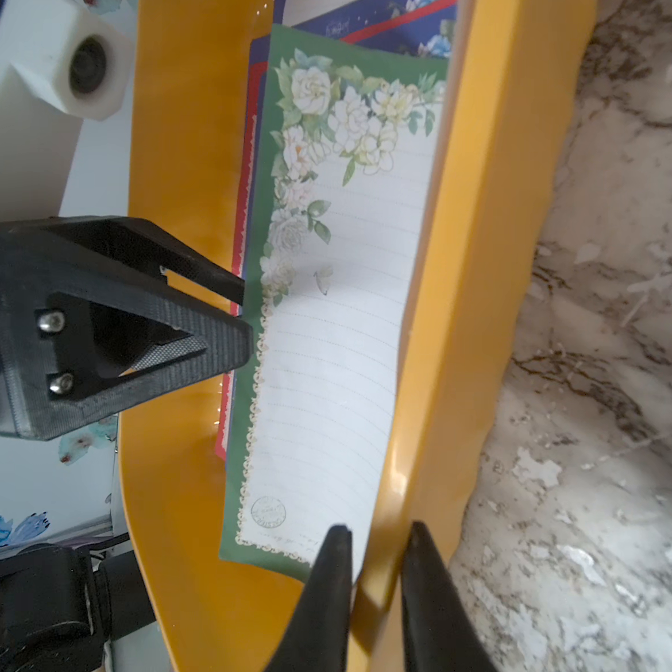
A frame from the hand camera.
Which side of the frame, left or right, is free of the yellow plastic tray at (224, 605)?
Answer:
right
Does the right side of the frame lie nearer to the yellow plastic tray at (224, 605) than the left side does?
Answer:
no
